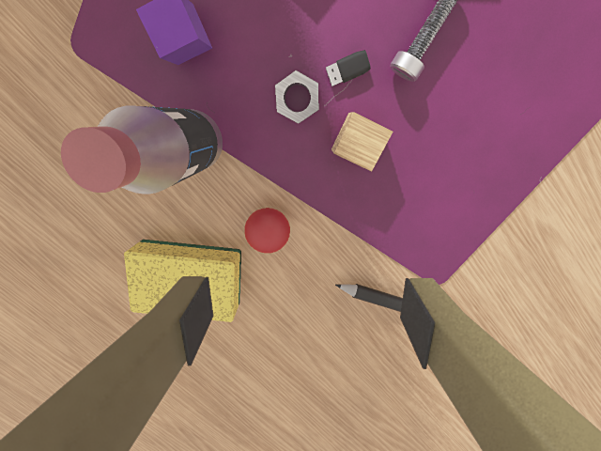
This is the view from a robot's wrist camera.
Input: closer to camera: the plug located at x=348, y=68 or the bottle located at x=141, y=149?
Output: the bottle
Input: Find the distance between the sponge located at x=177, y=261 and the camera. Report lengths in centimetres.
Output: roughly 26.6 centimetres
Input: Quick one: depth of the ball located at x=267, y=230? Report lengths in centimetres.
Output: roughly 24.5 centimetres
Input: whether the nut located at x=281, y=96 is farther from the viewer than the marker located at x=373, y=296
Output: nope
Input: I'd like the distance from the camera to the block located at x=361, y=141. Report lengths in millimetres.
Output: roughly 224 millimetres
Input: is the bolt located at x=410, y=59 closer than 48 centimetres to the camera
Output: yep
